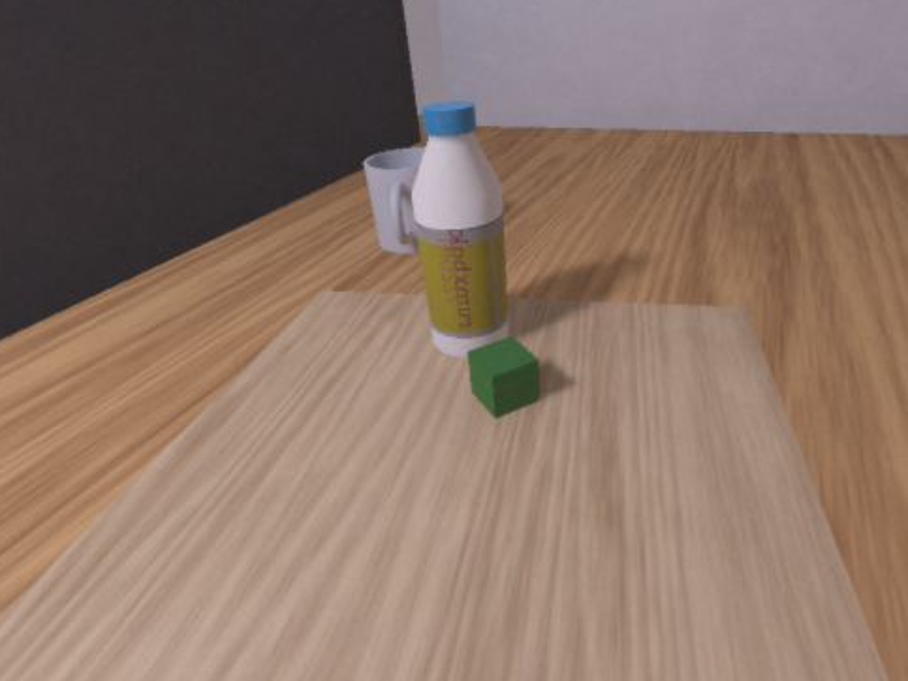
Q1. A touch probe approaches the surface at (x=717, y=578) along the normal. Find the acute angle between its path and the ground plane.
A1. Approx. 90 deg.

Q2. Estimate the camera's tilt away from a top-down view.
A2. Approx. 58 deg.

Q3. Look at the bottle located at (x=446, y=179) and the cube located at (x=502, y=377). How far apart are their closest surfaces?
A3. Approx. 0.032 meters.

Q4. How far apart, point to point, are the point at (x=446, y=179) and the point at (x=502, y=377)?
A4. Approx. 0.116 meters.

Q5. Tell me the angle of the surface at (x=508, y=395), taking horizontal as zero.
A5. Approx. 90 deg.

